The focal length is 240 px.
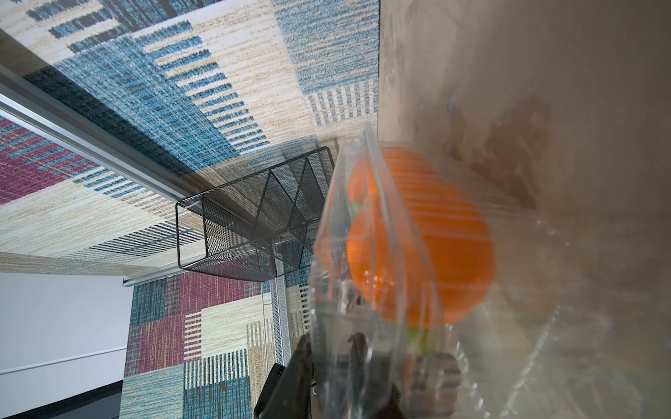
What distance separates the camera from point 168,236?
623 mm

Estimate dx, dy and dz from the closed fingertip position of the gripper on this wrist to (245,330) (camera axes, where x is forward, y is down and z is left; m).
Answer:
(0.656, 0.315, 0.273)

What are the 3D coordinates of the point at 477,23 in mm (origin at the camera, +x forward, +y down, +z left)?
(101, -74, -63)

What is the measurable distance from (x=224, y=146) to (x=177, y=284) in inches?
26.31

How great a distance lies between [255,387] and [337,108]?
2.473 feet

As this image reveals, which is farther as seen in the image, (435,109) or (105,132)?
(105,132)

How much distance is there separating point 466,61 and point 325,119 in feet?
0.98

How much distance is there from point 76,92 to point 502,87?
1.339ft

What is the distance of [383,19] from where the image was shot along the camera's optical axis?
21.7cm

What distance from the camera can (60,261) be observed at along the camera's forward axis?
1.958ft

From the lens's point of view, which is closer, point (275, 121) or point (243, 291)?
point (275, 121)

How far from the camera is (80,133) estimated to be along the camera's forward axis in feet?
0.90

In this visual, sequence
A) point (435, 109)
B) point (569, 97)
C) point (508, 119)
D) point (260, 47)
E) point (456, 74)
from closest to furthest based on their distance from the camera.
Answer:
point (569, 97) → point (508, 119) → point (456, 74) → point (435, 109) → point (260, 47)

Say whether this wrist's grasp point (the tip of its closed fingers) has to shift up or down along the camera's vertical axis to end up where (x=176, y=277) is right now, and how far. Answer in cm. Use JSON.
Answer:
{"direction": "down", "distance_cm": 18.3}

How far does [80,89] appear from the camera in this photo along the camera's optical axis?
10.52 inches

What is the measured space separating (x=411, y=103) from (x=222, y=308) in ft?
2.71

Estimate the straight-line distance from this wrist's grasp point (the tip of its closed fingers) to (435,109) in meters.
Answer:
0.15

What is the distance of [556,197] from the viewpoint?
0.276 feet

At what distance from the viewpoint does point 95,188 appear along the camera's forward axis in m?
0.40

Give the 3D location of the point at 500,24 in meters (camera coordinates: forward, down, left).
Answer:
(0.089, -0.065, -0.064)

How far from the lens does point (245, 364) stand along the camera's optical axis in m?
0.72

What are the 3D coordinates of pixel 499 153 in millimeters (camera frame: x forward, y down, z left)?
(107, -23, -77)

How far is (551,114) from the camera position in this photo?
7.8cm

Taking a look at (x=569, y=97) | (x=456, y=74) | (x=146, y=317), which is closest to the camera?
(x=569, y=97)

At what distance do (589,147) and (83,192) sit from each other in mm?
602

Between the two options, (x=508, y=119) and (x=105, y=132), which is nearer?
(x=508, y=119)

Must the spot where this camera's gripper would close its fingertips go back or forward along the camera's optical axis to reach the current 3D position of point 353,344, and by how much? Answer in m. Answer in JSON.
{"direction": "back", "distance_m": 0.021}
